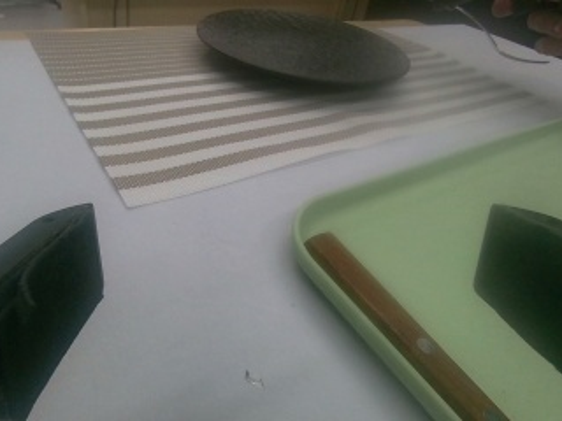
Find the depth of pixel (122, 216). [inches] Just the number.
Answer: 7.0
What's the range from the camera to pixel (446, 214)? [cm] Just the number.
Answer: 22.6
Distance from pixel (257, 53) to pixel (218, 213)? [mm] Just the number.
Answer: 232
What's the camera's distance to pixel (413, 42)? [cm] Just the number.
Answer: 53.5
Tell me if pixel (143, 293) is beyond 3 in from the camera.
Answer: yes
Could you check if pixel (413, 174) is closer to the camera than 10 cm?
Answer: no
